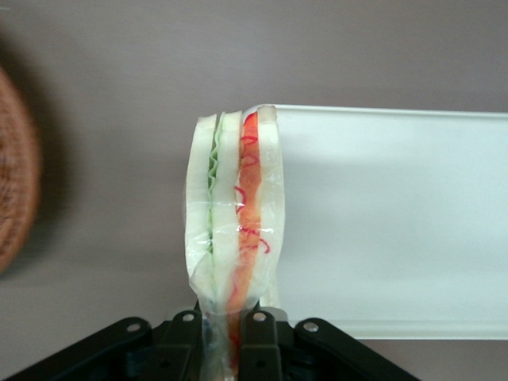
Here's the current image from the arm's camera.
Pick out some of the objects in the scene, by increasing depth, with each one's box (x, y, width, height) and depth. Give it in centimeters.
- brown wicker basket: [0, 67, 40, 205], 24.7 cm
- white rectangular tray: [278, 106, 230, 233], 33.6 cm

